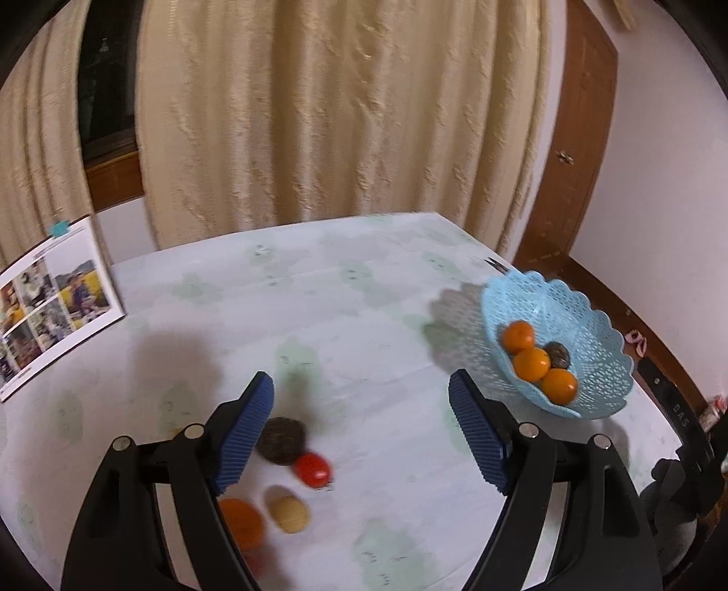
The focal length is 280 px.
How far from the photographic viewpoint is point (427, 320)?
32.0cm

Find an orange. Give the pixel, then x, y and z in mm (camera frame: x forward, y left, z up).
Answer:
[241,523], at (118, 73, -137)

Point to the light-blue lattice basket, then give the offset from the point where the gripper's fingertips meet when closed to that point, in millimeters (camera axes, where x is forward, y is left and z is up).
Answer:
(587, 318), offset (156, -306, 10)

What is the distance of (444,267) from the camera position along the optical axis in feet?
1.358

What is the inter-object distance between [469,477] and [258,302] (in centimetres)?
28.7

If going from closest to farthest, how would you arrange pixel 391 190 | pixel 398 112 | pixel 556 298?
1. pixel 556 298
2. pixel 398 112
3. pixel 391 190

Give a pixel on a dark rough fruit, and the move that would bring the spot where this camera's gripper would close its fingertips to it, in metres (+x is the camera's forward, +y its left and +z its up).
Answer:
(282,440), offset (0.047, 0.056, -0.066)

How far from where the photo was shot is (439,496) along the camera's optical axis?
16.8cm

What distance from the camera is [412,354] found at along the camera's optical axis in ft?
0.913

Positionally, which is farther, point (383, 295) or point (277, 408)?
point (383, 295)

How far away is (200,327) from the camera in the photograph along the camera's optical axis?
0.908 ft

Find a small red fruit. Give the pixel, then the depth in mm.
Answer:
(312, 469), 163 mm

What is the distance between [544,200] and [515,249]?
356 millimetres

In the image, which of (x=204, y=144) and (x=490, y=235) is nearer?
(x=204, y=144)

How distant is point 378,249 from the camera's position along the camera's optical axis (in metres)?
0.434

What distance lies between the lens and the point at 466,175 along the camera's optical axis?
76.7 centimetres

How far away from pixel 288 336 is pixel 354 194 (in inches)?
19.19

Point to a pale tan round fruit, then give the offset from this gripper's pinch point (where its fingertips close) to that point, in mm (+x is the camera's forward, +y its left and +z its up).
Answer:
(288, 514), offset (7, 47, -104)

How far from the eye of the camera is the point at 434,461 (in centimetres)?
19.2

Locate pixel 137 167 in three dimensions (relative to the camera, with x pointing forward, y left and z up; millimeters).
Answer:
(441, 523, 309)

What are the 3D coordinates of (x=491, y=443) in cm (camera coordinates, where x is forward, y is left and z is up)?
(7.0, -3.9, -4.3)

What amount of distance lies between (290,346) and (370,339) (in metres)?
0.083

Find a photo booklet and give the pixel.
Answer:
[50, 300]
